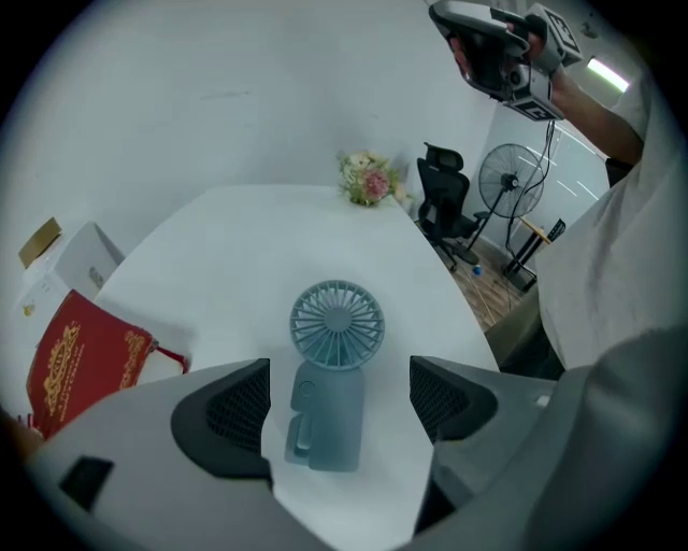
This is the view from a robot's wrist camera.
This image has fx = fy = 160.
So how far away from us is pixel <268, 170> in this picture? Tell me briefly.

About 0.560 m from the camera.

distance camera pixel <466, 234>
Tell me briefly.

Approximately 1.468 m.

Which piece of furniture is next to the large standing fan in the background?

A black office chair

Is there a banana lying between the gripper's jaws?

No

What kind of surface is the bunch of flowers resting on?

A white tabletop

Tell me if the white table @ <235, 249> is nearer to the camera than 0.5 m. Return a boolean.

True

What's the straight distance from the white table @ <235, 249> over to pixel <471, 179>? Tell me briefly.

Around 3.040 m, point to point.

